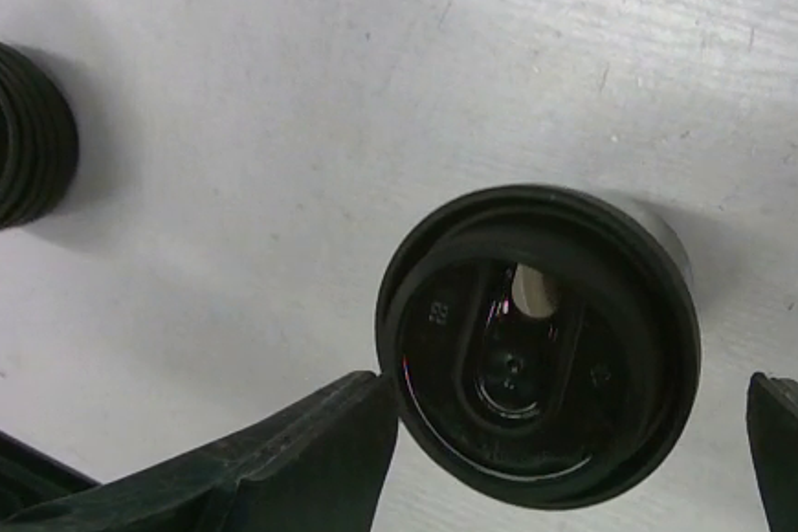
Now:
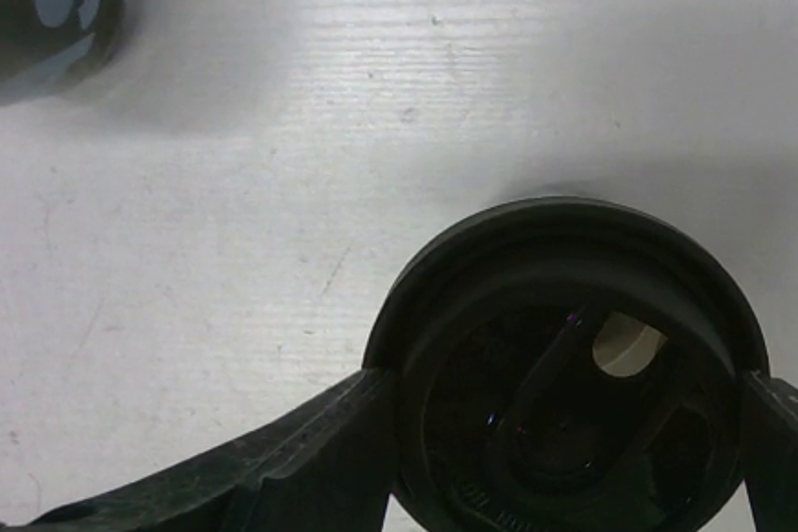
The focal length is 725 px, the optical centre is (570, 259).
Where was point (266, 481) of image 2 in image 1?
on the gripper
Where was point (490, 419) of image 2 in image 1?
moved
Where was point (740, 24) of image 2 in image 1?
out of view
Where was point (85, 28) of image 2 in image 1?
out of view
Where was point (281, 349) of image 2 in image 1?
out of view
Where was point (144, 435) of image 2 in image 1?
out of view
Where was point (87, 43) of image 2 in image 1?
out of view
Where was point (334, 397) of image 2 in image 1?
on the gripper
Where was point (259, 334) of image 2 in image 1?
out of view
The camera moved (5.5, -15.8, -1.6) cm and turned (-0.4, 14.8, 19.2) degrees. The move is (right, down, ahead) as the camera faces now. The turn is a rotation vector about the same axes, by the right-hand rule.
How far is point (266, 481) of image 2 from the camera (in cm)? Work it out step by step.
Same point in image 1: it moves with the camera, so can't triangulate
Depth ≈ 8.5 cm
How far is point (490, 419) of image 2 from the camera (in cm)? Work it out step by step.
Same point in image 1: it moved, so can't triangulate
Depth ≈ 15.3 cm
